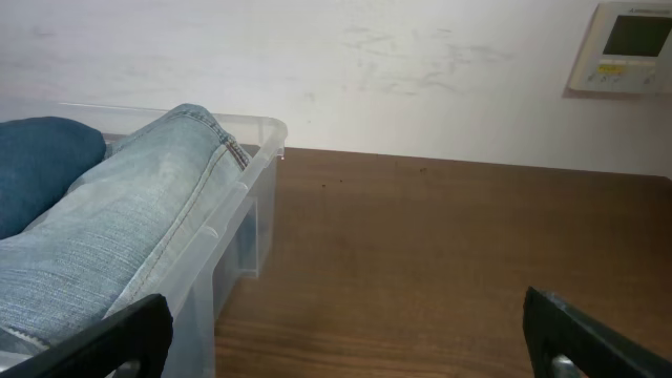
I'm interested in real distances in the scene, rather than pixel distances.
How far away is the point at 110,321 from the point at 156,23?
1.998 feet

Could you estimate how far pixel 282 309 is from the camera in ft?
1.021

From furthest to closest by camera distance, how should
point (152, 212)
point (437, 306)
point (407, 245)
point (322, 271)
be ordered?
point (407, 245)
point (322, 271)
point (437, 306)
point (152, 212)

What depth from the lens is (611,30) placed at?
493 mm

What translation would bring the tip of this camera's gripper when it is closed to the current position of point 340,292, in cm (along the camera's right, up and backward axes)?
(0.8, -6.7, -23.8)

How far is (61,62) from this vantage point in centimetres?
59.1

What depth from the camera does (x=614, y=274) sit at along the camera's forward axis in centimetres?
37.3

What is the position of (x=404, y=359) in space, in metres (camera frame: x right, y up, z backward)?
(0.058, -0.138, -0.273)

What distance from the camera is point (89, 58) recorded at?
58.3 cm

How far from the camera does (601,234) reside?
1.445 feet

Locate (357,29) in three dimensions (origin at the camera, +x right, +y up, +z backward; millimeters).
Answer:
(38, 246, -529)

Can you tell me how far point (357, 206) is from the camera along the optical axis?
0.469 meters

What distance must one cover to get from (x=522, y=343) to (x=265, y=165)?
20.8cm

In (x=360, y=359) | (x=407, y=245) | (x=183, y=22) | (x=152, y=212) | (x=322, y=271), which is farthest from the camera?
(x=183, y=22)

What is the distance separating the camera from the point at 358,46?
541mm

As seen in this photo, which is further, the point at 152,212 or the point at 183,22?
the point at 183,22

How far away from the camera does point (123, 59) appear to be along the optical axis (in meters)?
0.579

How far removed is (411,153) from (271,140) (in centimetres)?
37.2

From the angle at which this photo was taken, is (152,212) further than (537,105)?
No

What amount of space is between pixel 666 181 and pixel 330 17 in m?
0.642

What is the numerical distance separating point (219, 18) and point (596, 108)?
630 mm

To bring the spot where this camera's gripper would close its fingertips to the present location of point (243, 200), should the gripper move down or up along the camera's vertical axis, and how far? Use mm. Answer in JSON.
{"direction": "up", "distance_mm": 27}

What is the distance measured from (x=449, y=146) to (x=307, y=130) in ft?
0.846

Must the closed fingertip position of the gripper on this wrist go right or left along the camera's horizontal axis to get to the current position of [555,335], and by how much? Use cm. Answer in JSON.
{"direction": "right", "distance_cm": 4.7}

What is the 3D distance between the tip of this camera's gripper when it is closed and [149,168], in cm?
19.9

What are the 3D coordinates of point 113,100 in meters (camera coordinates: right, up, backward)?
(-0.400, 0.160, -0.616)

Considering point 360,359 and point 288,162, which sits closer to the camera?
point 360,359
